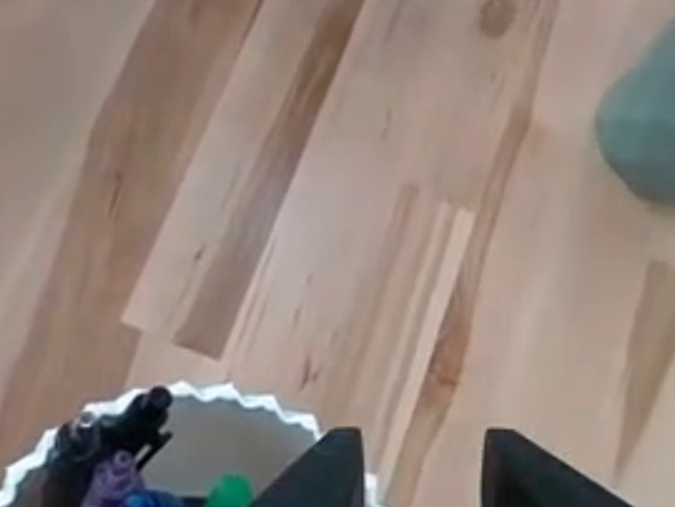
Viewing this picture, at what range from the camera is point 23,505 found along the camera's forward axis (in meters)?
0.22

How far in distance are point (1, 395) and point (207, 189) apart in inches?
4.76

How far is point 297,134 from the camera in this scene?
38.1 cm

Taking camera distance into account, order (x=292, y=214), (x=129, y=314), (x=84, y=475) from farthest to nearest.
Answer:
(x=292, y=214) > (x=129, y=314) > (x=84, y=475)

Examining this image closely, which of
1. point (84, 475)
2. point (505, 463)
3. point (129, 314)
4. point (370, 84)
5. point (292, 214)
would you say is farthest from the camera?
point (370, 84)

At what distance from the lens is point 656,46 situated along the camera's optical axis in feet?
1.26

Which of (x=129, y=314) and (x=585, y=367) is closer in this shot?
(x=129, y=314)

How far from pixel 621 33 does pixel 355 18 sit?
0.15 metres

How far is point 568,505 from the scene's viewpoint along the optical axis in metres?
0.08

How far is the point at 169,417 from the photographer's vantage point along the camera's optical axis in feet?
0.71

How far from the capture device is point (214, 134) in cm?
37.2

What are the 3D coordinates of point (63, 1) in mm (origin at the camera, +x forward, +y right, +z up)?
(371, -120, 110)

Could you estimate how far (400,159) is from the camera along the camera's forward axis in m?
0.39

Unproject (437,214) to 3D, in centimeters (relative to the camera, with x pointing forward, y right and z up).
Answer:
(38.8, 4.8, 1.8)

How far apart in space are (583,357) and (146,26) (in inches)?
10.03

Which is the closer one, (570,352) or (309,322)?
(309,322)

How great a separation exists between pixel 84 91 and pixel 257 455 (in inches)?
8.05

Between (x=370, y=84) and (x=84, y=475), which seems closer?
(x=84, y=475)

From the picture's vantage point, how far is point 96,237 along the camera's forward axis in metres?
0.35

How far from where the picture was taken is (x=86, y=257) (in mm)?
343

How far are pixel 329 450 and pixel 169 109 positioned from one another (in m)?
0.30

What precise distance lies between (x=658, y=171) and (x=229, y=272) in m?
0.21

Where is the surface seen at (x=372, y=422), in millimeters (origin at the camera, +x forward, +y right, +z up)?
(353, 16, -75)
